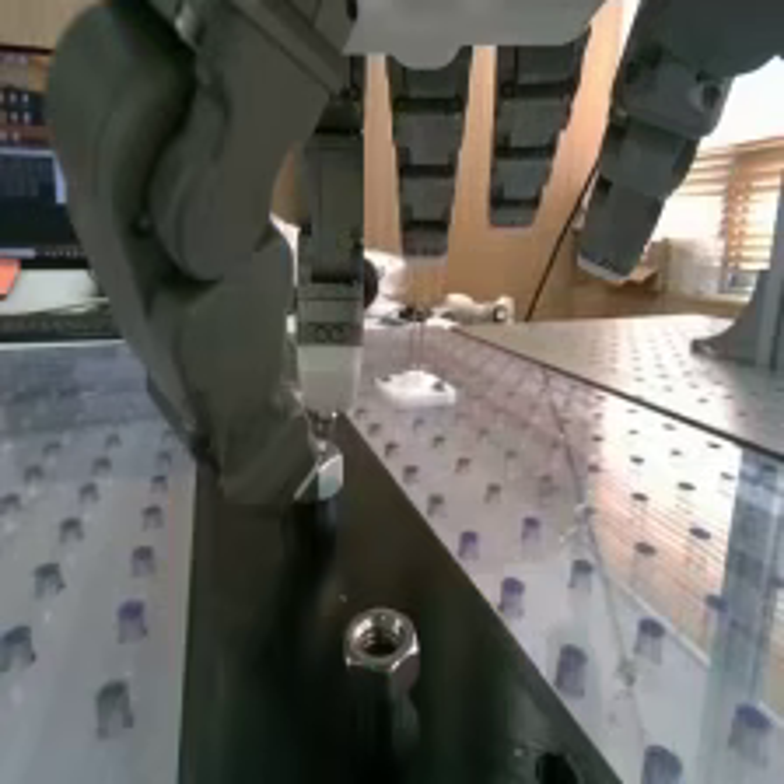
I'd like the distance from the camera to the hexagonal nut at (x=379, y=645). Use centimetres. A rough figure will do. 9cm.
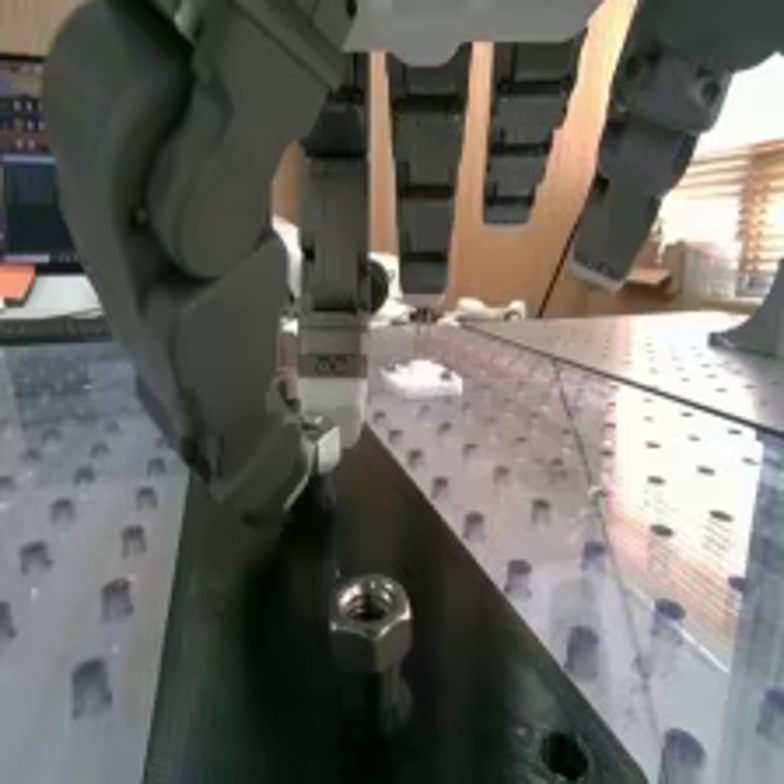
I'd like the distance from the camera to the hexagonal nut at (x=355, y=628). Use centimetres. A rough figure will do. 7cm.
